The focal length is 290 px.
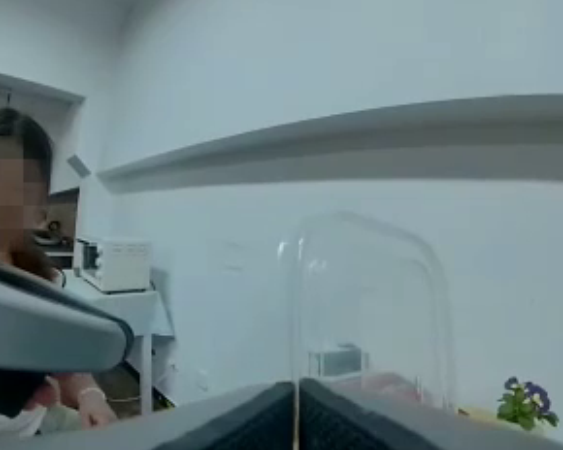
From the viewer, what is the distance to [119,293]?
130.8 centimetres

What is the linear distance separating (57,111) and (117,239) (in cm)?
410.2

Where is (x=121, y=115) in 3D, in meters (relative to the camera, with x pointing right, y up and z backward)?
(-1.168, 0.803, -1.948)

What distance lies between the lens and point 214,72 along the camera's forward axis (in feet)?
3.978

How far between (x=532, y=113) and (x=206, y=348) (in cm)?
148.8

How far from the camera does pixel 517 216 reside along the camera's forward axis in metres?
0.594

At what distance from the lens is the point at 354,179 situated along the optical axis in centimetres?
89.9

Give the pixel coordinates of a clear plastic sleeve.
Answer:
[358,301]

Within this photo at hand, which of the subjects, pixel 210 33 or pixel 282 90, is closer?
pixel 282 90

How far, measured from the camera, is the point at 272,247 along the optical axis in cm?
109.5

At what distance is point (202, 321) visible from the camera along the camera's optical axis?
1.333m

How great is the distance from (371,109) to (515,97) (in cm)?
34.6

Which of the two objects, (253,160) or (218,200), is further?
(218,200)

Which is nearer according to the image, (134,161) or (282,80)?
(282,80)

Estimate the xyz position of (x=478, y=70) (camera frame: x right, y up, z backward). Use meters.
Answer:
(0.444, 0.360, -0.548)

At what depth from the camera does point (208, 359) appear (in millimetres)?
1290

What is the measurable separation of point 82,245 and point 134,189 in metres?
0.637

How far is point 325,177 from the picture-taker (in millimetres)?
970
